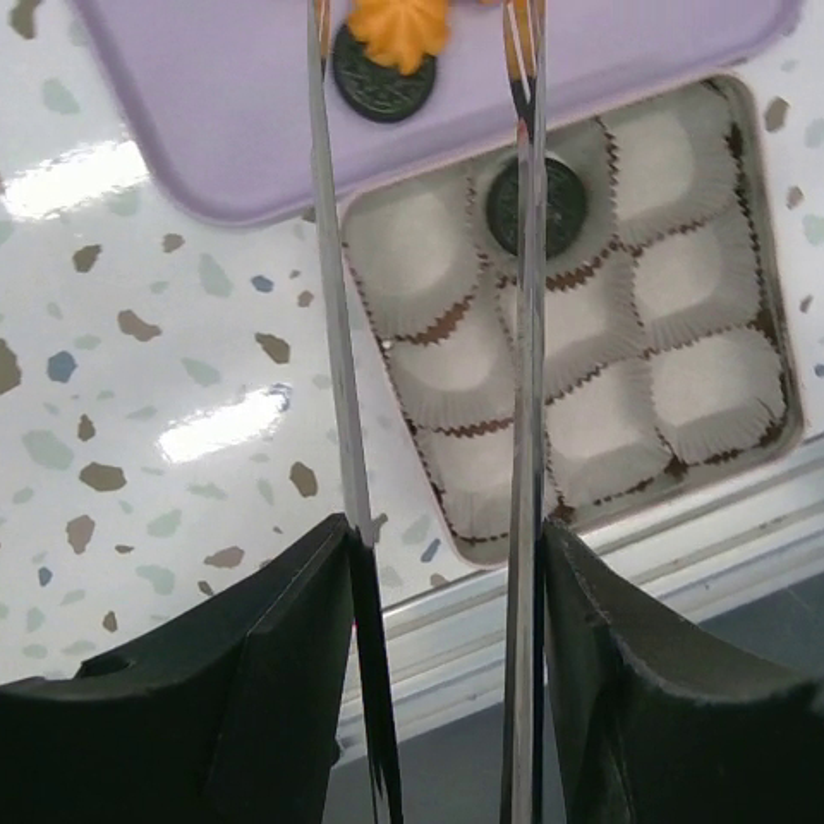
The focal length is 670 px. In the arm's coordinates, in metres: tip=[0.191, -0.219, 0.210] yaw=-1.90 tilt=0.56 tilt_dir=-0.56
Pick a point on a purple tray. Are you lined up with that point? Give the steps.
Purple tray: pixel (206, 76)
Where the gripper would land: (409, 365)
Gap right in the picture ≈ -0.082 m
Gap up in the picture ≈ 0.122 m
Picture right, in the arm's axes = (cos(yaw), sin(yaw)) = (cos(-1.90), sin(-1.90)) = (-0.323, -0.946)
Picture up, in the arm's axes = (-sin(yaw), cos(yaw)) = (0.946, -0.323)
Move = gap right × picture right + gap up × picture up = -0.082 × (-0.323, -0.946) + 0.122 × (0.946, -0.323) = (0.142, 0.038) m
Target = tip + move = (0.191, -0.219) + (0.142, 0.038) = (0.333, -0.181) m
Length of the move = √(0.142² + 0.038²) = 0.147 m
Lined up (within 0.02 m)? 0.147 ≥ 0.02, so no
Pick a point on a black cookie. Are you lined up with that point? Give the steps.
Black cookie: pixel (378, 93)
Where the gripper would land: (409, 365)
Gap right in the picture ≈ -0.009 m
Gap up in the picture ≈ 0.115 m
Picture right, in the arm's axes = (cos(yaw), sin(yaw)) = (cos(-1.90), sin(-1.90)) = (-0.323, -0.946)
Picture up, in the arm's axes = (-sin(yaw), cos(yaw)) = (0.946, -0.323)
Move = gap right × picture right + gap up × picture up = -0.009 × (-0.323, -0.946) + 0.115 × (0.946, -0.323) = (0.112, -0.029) m
Target = tip + move = (0.191, -0.219) + (0.112, -0.029) = (0.303, -0.248) m
Length of the move = √(0.112² + (-0.029)²) = 0.116 m
Lined up (within 0.02 m)? 0.116 ≥ 0.02, so no
